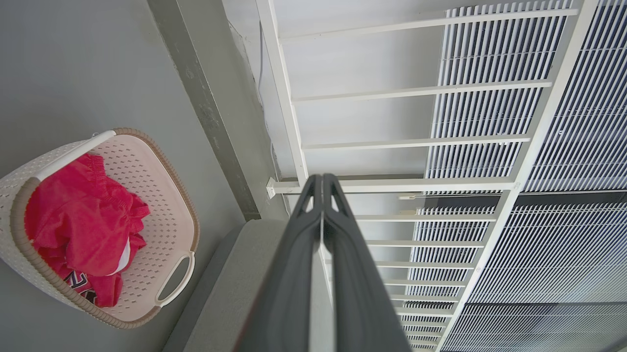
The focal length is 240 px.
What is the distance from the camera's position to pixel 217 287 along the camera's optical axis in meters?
0.586

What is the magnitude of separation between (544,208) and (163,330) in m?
1.452

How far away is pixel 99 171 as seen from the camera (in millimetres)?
388

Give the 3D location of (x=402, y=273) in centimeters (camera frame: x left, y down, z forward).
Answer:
(-50.2, 58.8, 132.5)

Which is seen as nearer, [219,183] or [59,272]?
[59,272]

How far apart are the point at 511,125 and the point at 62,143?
1169 mm

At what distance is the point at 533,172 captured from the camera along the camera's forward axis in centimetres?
94.1

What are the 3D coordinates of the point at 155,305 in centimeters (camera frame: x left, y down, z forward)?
(26.1, 22.8, 38.6)

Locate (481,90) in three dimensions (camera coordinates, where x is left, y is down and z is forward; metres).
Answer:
(-0.537, -0.250, 0.742)

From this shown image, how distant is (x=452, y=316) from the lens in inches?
53.42

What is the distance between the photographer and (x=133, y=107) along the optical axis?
509 mm

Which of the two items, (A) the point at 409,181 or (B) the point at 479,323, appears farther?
(B) the point at 479,323

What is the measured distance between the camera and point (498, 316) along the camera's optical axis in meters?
1.453

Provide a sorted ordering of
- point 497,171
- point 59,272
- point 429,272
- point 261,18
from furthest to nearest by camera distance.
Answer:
point 429,272, point 497,171, point 261,18, point 59,272

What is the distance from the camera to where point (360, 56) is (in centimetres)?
89.9

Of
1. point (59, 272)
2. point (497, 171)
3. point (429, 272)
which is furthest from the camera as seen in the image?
point (429, 272)

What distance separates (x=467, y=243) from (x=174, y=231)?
3.935ft

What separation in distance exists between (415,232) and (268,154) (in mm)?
791

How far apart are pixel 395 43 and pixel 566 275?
1.497 metres

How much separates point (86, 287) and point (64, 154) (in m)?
0.240

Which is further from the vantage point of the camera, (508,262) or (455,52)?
(508,262)

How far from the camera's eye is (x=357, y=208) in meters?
1.223

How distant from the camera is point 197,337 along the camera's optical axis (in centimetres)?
49.4
